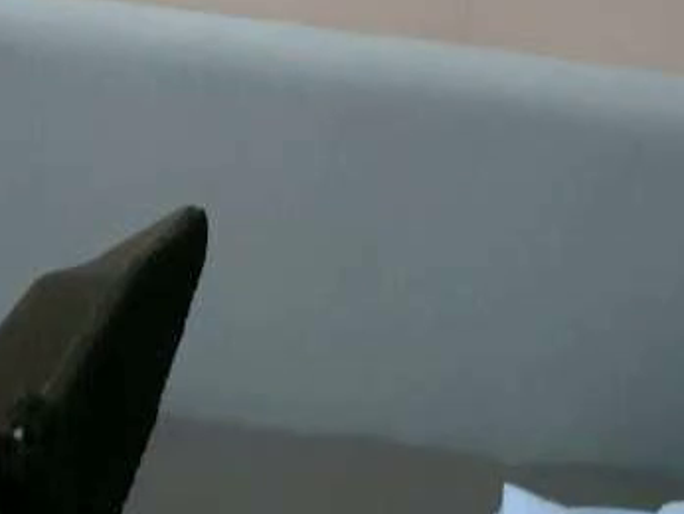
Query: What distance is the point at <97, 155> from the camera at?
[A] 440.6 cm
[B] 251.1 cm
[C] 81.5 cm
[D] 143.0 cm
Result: [C]
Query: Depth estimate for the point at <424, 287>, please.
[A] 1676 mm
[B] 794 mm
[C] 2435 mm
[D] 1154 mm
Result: [B]
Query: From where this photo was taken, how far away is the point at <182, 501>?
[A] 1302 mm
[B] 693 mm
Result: [B]
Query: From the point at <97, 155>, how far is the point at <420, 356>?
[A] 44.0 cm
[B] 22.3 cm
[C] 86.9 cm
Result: [A]
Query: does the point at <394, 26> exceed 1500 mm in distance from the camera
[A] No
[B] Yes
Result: [A]
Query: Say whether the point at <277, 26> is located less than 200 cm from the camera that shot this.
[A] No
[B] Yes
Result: [B]
